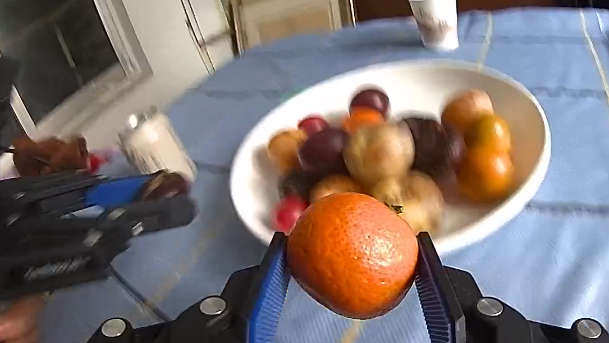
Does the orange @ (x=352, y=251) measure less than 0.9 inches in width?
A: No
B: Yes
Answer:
A
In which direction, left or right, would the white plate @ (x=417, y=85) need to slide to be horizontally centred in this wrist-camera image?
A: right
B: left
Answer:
B
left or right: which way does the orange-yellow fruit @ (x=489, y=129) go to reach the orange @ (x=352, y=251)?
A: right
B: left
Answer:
B
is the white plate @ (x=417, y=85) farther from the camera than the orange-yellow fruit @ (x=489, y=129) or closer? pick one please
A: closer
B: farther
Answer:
B
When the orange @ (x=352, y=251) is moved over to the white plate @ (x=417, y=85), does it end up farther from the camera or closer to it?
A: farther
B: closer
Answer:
A
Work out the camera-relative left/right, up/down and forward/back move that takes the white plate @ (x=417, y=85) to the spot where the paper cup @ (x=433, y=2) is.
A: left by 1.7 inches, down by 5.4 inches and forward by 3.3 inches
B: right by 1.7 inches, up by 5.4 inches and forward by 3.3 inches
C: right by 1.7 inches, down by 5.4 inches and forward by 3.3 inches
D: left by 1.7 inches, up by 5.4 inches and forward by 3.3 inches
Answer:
B
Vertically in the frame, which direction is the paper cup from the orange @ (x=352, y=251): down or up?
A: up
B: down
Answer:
A
